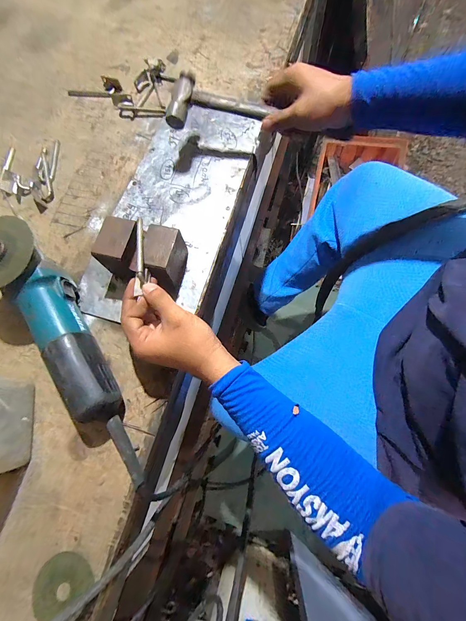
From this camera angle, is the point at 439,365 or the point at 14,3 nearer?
the point at 439,365

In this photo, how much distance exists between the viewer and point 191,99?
411 millimetres

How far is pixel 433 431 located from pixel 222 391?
0.822 ft

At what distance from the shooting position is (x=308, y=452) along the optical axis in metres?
0.300

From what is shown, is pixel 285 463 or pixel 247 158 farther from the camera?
pixel 247 158

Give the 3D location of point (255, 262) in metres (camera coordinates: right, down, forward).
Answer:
(0.096, -0.207, 1.165)

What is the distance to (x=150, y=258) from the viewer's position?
0.350 meters

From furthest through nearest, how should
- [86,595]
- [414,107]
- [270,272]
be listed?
[270,272]
[414,107]
[86,595]

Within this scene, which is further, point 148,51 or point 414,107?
point 148,51

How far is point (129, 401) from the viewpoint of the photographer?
35.8 centimetres

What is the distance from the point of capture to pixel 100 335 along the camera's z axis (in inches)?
15.32

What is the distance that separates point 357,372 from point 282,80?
0.445 m

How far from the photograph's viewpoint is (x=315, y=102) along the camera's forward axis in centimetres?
36.1

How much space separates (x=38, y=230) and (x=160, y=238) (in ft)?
0.822

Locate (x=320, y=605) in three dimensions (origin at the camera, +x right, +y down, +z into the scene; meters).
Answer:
(0.217, 0.734, 0.672)

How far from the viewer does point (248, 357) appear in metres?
1.114

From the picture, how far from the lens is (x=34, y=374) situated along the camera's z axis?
379 millimetres

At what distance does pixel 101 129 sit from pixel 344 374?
0.623 m

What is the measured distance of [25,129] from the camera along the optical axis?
0.529m

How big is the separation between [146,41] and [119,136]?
0.860 feet

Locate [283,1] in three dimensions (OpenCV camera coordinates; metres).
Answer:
(0.108, -0.665, 0.581)

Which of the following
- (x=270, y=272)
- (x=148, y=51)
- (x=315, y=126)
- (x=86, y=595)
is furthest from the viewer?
(x=270, y=272)

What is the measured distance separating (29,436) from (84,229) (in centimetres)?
31.4
